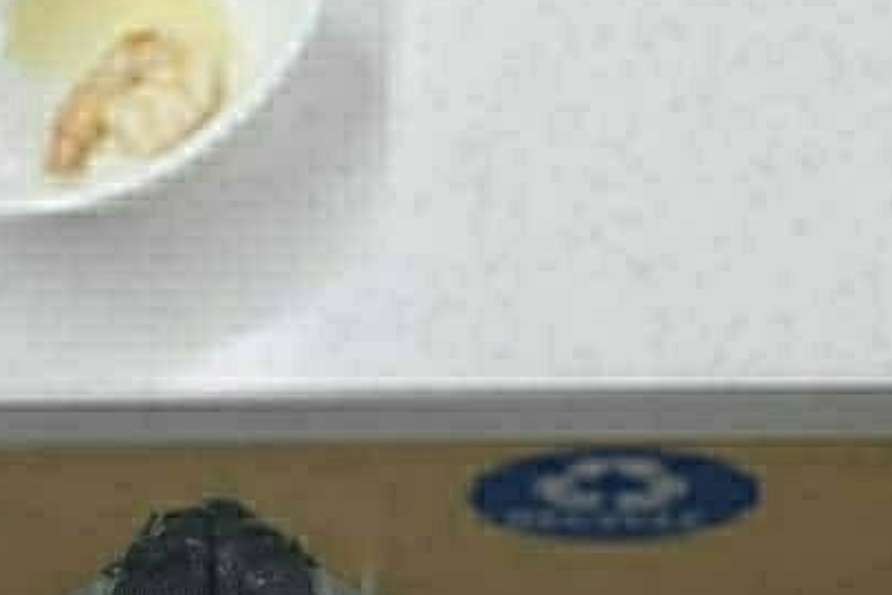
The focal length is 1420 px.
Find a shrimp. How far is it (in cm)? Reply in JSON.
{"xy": [150, 93], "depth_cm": 40.6}
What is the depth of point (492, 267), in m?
0.374
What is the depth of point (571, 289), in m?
0.368
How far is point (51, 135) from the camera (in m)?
0.415
